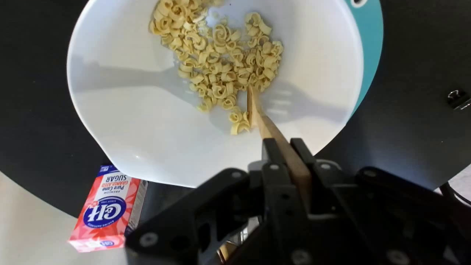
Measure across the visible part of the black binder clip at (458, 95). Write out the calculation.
Physical span ≈ 4.0 cm
Edges: (458, 88), (458, 109)
Span in the image = 109 - 88 = 21 px
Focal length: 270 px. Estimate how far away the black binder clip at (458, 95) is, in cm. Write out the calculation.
Distance from the camera = focal length × physical span / span in the image = 270 × 4.0 / 21 = 51.4 cm
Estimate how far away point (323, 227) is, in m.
0.09
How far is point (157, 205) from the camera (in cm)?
68.8
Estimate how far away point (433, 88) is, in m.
0.47
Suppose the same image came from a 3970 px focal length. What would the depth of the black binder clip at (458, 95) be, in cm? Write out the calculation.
Distance from the camera = focal length × physical span / span in the image = 3970 × 4.0 / 21 = 756.2 cm
